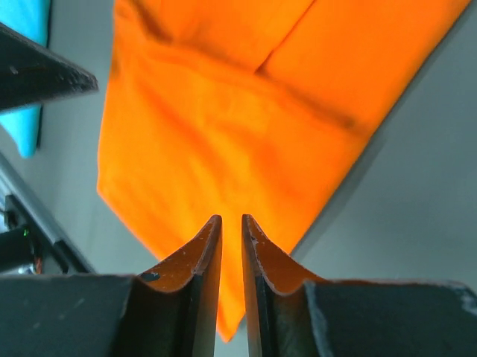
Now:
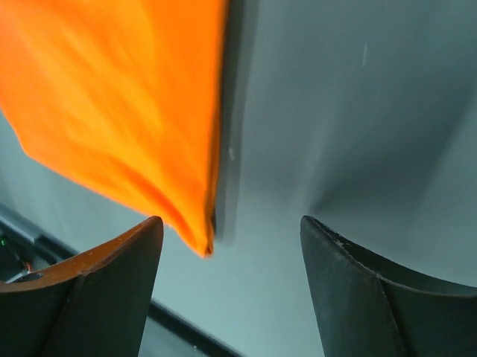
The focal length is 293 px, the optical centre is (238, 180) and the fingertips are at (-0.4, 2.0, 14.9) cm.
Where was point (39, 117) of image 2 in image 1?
[130, 180]
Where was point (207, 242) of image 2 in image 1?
[232, 334]
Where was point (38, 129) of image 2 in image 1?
[123, 185]
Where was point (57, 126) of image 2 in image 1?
[143, 195]
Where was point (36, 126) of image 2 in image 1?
[122, 182]
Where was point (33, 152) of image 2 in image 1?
[105, 194]
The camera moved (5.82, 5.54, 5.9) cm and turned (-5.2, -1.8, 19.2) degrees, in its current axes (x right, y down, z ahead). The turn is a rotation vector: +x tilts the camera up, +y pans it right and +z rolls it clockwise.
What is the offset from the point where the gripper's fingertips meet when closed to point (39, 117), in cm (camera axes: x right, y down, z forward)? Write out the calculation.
In image 1: (130, 180)
Lens distortion: small
Corrected for the turn = (130, 180) rotated by (5.2, 1.8, -19.2) degrees = (142, 188)
Shift in x = 142 - 39 = 103 px
Pixels from centre = 142 - 238 = -96 px
Depth = (focal length × move right - pixels from centre × move ahead) / shift = (293 × 5.82 - (-96) × 5.9) / 103 = (1705.26 - (-566.4)) / 103 = 2271.66 / 103 = 22.1 cm
Right of the camera ≈ -15.3 cm
Down from the camera ≈ -4.9 cm
Offset = (right, down, depth) - fingertips = (-15.3, -4.9, 22.1) - (-0.4, 2.0, 14.9) = (-14.9, -6.9, 7.2) cm
Between the fingers? no
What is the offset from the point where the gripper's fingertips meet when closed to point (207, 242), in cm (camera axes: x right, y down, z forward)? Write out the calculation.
In image 1: (232, 334)
Lens distortion: small
Corrected for the turn = (232, 334) rotated by (5.2, 1.8, -19.2) degrees = (286, 295)
Shift in x = 286 - 207 = 79 px
Pixels from centre = 286 - 238 = 48 px
Depth = (focal length × move right - pixels from centre × move ahead) / shift = (293 × 5.82 - 48 × 5.9) / 79 = (1705.26 - 283.2) / 79 = 1422.06 / 79 = 18.0 cm
Right of the camera = (x - centre x) × depth / focal length = (207 - 238) × 18.0 / 293 = -1.9 cm
Down from the camera = (y - centre y) × depth / focal length = (242 - 180) × 18.0 / 293 = 3.8 cm
Offset = (right, down, depth) - fingertips = (-1.9, 3.8, 18.0) - (-0.4, 2.0, 14.9) = (-1.5, 1.8, 3.1) cm
Between the fingers? no
